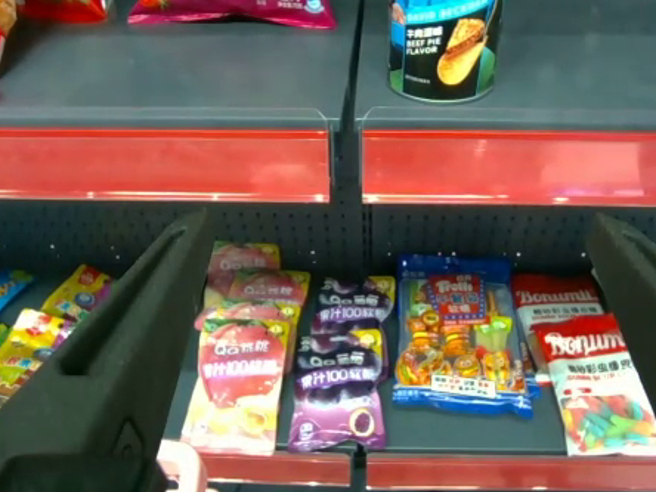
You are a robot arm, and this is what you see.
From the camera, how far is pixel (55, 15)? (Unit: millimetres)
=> Pixel (55, 15) lies at roughly 419 millimetres from the camera.
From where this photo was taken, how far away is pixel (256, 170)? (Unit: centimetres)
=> The range from the camera to pixel (256, 170) is 26.6 centimetres.
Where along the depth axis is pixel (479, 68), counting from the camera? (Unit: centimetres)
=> The z-distance from the camera to pixel (479, 68) is 25.9 centimetres.
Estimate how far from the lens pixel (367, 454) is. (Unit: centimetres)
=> The estimated depth of pixel (367, 454) from the camera is 53.0 centimetres.
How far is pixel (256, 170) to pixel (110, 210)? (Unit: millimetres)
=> The Euclidean distance from pixel (256, 170) to pixel (110, 210) measures 515 millimetres.
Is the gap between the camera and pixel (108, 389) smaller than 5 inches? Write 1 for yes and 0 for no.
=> 1
